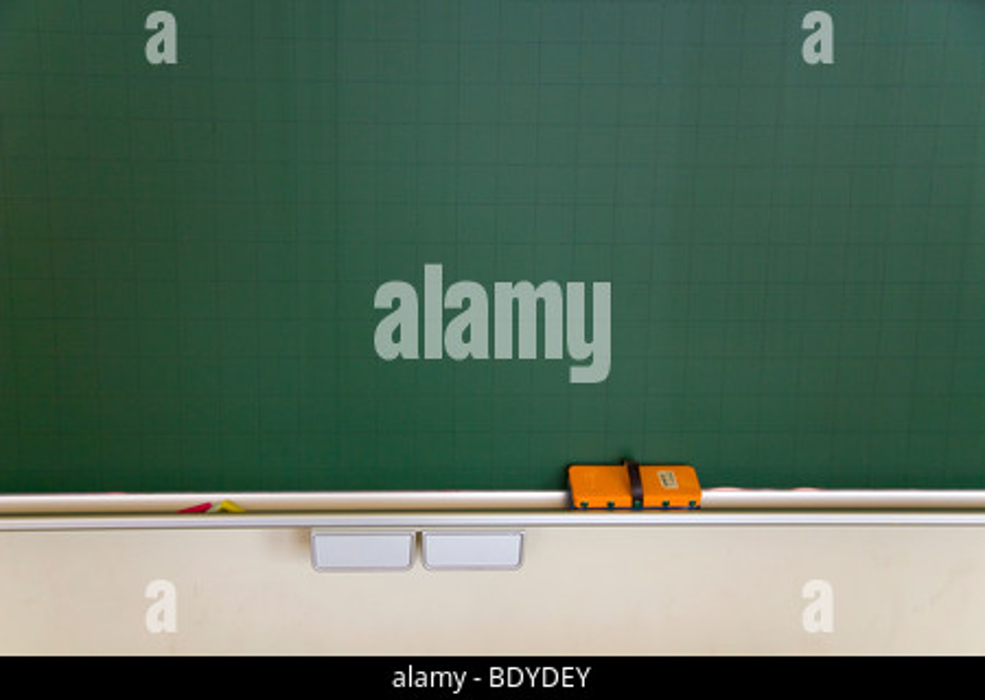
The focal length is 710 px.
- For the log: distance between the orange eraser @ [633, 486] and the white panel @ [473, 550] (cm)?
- About 19.8 centimeters.
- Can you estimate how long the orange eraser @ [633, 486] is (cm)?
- About 15.0 centimeters.
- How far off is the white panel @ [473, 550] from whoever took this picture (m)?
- About 0.818 meters.
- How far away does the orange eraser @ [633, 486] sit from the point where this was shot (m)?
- About 0.812 meters.
